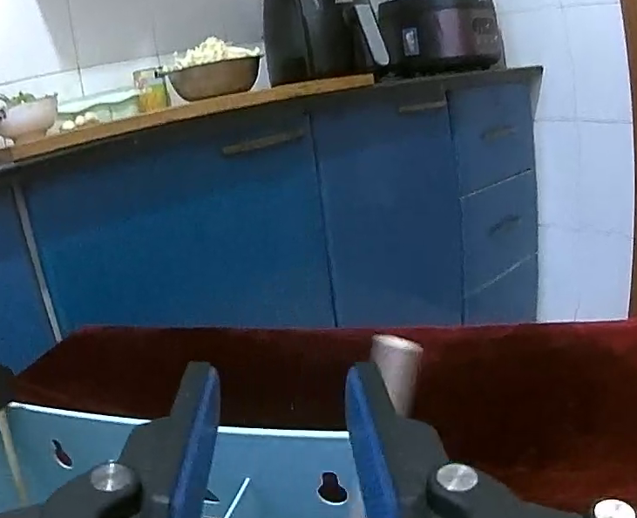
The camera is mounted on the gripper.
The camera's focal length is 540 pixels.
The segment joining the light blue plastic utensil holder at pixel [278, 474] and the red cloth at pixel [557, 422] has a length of 20.5 cm.
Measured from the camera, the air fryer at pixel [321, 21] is 105.3 cm away.
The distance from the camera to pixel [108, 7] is 105.4 cm.
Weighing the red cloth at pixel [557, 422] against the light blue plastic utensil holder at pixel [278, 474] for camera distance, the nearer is the light blue plastic utensil holder.
